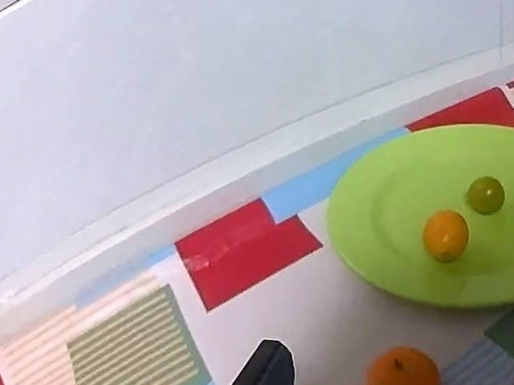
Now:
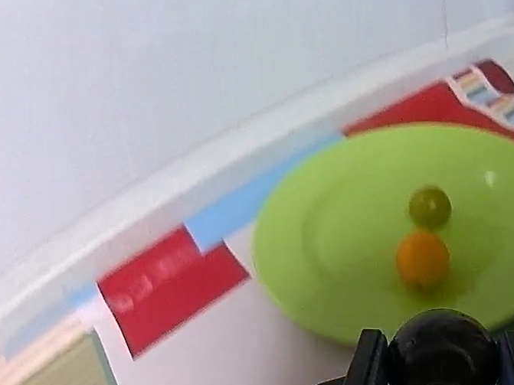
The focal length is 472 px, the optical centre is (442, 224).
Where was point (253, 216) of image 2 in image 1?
[326, 194]
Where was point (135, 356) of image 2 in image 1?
[209, 309]
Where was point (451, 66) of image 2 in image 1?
[505, 75]
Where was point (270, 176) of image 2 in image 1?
[341, 161]
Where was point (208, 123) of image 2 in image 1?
[289, 109]
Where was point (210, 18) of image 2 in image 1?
[298, 16]
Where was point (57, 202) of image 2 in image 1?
[143, 167]
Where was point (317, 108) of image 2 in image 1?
[386, 104]
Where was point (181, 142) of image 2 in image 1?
[263, 124]
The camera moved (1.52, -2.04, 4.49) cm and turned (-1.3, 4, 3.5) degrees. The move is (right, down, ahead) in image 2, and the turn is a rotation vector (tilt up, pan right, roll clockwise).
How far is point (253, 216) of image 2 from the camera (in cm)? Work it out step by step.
Match in image 1: (326, 194)
Lens distortion: too large to triangulate
Depth by eye ≈ 34.1 cm
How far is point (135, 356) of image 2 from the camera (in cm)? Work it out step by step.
Match in image 1: (209, 309)
Lens distortion: too large to triangulate
Depth by eye ≈ 25.4 cm
